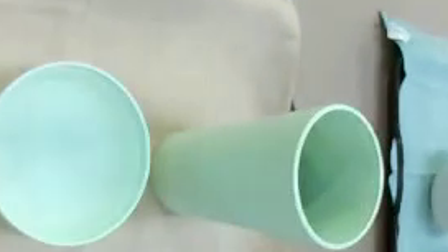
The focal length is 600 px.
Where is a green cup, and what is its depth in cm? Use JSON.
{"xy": [295, 177], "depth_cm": 34.7}
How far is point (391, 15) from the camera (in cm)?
79.1
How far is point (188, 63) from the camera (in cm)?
50.7
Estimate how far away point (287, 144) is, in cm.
35.8
